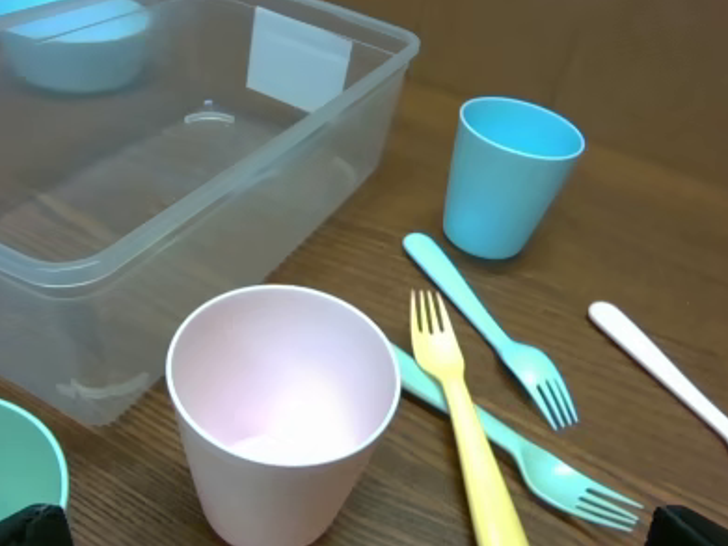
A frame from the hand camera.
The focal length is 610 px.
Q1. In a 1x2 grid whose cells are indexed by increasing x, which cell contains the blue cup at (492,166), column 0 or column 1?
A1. column 1

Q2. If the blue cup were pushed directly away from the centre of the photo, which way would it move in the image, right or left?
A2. right

